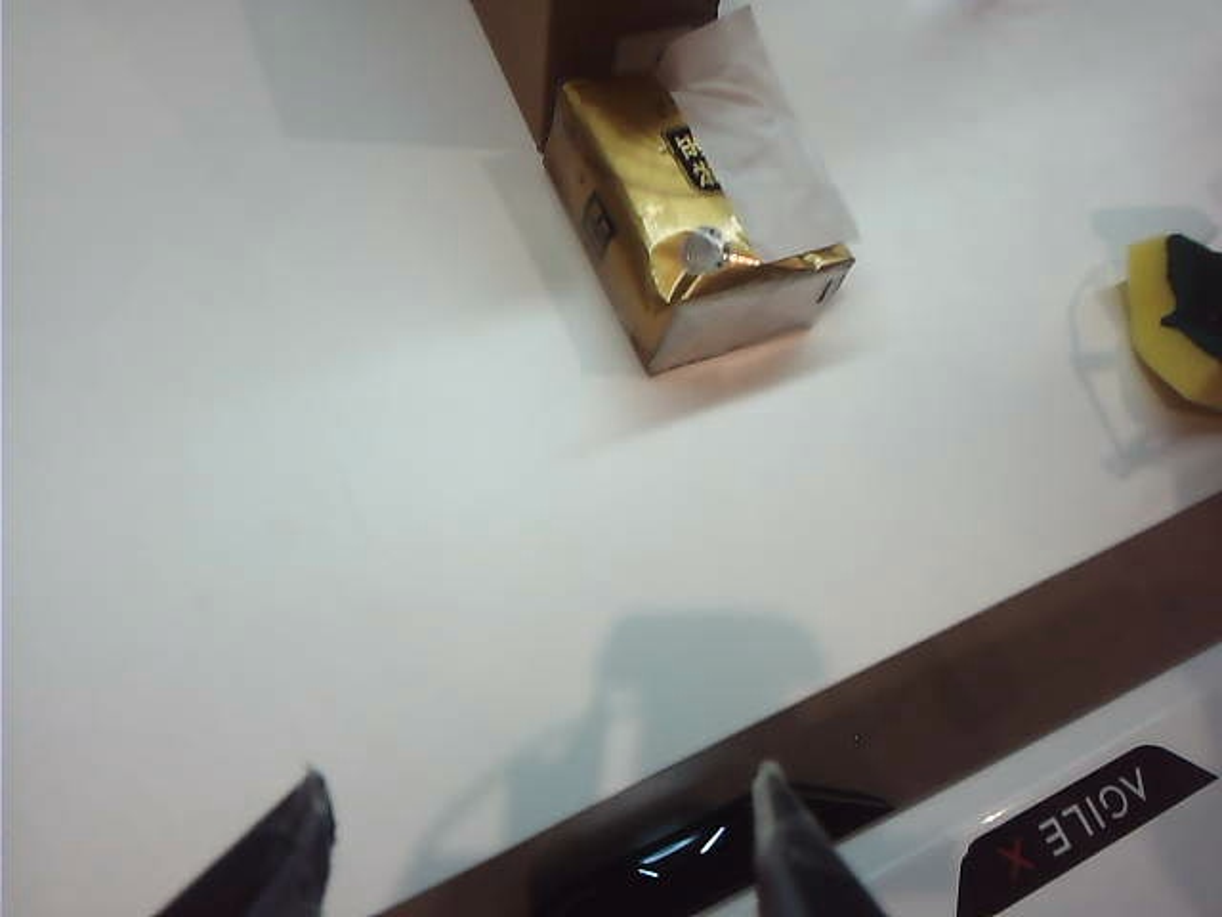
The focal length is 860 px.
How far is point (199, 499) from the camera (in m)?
0.360
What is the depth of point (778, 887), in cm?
8.8
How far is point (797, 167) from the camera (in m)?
0.421
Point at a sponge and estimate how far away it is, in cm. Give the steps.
Position in the image: (1173, 268)
Opposite edges: (1175, 235), (1175, 390)
Size in the image = 390 - 235 = 155 px
Actual size ≈ 8.4 cm
Distance from the camera = focal length · actual size / size in the image = 860 · 8.4 / 155 = 46.6 cm
